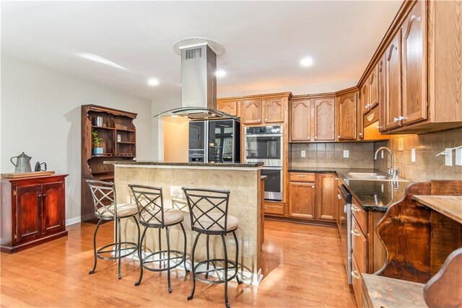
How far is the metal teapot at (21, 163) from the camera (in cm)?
314.1
